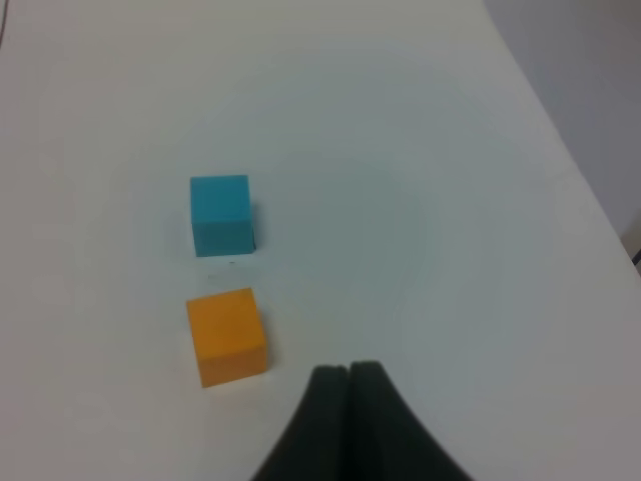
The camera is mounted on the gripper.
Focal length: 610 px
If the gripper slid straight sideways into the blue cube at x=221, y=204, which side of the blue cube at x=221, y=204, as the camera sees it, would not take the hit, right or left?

Left.

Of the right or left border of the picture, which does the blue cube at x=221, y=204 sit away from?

Right.

